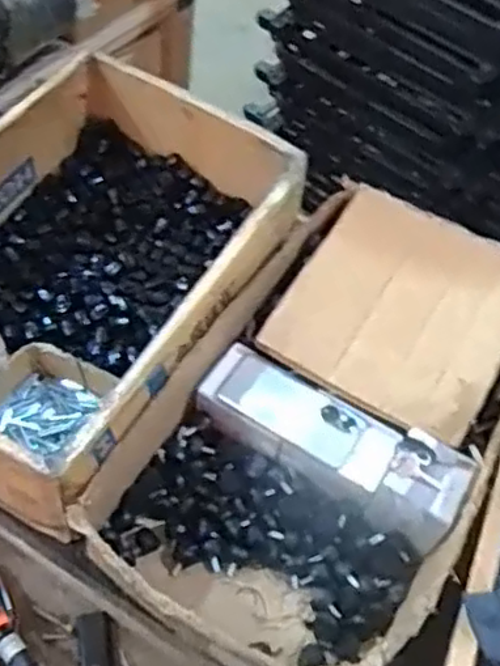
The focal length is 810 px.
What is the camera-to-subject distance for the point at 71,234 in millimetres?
1079

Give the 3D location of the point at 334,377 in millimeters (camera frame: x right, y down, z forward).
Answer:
(97, 51, 931)

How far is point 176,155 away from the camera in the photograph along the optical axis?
110.6 cm

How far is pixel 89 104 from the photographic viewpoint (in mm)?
1096

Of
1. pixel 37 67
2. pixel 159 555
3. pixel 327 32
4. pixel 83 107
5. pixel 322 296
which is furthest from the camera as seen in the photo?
pixel 327 32

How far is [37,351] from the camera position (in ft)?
3.031

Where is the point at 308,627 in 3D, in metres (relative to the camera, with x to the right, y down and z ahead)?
(0.060, 0.305, 0.842)

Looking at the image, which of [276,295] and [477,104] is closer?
[276,295]

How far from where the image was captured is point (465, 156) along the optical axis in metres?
1.550

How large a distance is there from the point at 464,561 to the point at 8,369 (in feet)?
1.729

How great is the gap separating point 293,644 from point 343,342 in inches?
13.19

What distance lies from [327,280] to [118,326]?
263mm

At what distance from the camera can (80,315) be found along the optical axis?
3.299 ft

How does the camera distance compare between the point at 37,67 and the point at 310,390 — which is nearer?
the point at 310,390

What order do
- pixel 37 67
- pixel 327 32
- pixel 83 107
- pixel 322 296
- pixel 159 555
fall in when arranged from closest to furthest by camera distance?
pixel 159 555
pixel 322 296
pixel 83 107
pixel 37 67
pixel 327 32

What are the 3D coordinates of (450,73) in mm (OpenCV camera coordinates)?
(371, -479, 1498)

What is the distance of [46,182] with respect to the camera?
1.109 metres

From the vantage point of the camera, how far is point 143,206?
1.109 metres

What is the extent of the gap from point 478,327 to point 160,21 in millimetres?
934

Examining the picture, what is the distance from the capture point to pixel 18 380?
36.34 inches

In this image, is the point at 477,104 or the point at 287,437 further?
the point at 477,104

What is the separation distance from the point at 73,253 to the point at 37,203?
0.300 ft

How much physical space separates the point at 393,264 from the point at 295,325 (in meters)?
0.141
